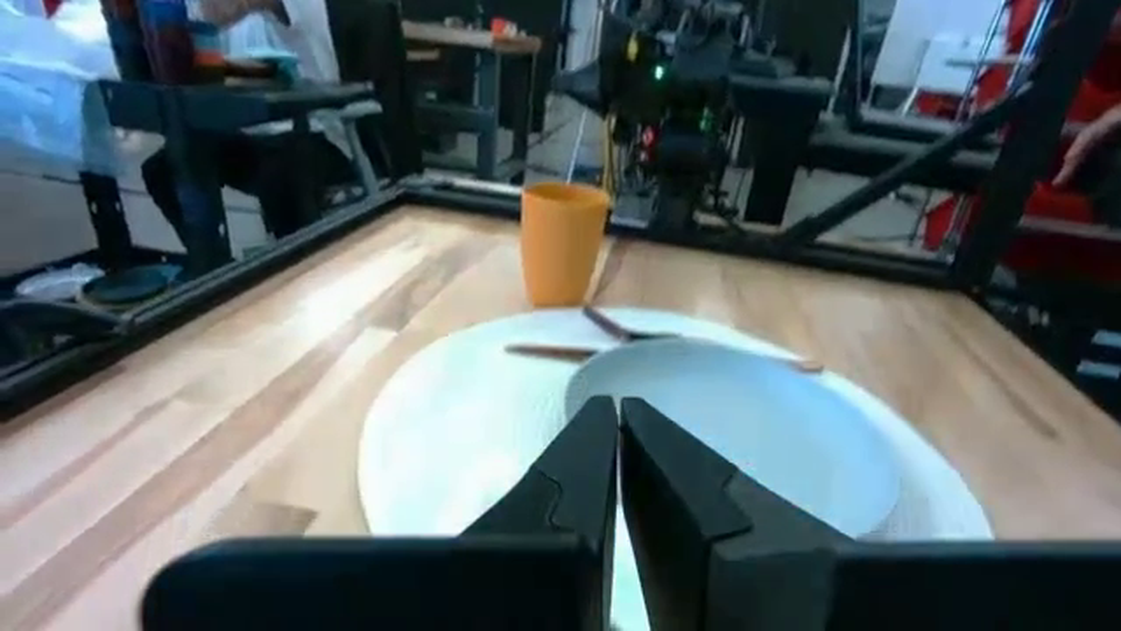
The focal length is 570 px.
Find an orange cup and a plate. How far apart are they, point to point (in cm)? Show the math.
Orange cup: at (563, 207), depth ≈ 47.3 cm
Plate: at (783, 428), depth ≈ 34.6 cm
Offset in the image plane ≈ 21.0 cm
Depth offset = 47.3 - 34.6 = 12.7 cm
Straight-line distance = sqrt(offset in the image plane^2 + depth offset^2) = sqrt(21.0^2 + 12.7^2) = 24.5 cm
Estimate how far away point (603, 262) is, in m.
0.611
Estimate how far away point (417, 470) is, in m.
0.294
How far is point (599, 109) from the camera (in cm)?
67.9
